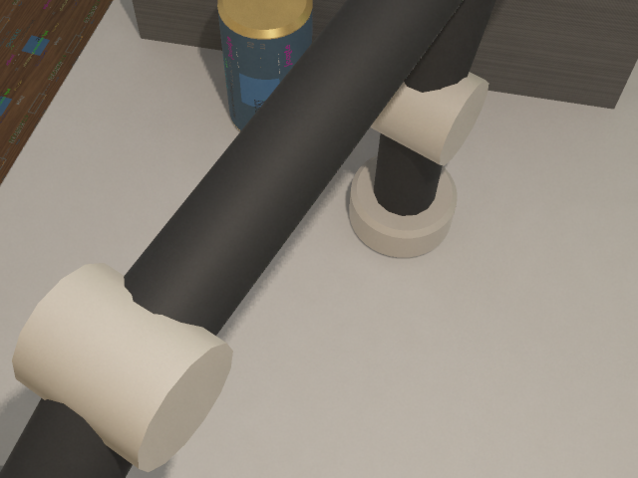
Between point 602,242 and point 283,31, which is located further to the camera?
point 602,242

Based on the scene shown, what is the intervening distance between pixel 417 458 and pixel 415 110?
22.3 centimetres

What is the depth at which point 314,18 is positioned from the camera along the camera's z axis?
27.38 inches

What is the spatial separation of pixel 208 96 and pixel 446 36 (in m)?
0.278

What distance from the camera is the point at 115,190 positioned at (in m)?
0.672

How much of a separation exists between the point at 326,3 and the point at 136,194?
0.207 meters

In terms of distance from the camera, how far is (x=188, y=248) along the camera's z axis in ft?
1.152

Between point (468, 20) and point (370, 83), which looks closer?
point (370, 83)

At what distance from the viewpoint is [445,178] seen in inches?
25.19

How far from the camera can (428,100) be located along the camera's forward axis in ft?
1.702

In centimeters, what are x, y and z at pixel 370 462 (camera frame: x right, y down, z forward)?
(3.3, 14.4, 56.7)

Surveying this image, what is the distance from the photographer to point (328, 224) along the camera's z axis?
0.659m

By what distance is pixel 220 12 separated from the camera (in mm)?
606

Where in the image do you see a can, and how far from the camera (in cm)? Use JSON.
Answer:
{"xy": [260, 49], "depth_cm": 60.5}

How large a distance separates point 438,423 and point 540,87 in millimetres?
296

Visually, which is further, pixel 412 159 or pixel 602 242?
pixel 602 242

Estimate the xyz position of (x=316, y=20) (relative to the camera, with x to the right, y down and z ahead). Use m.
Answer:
(-0.002, -0.173, 0.697)

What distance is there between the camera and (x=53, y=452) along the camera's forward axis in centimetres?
33.6
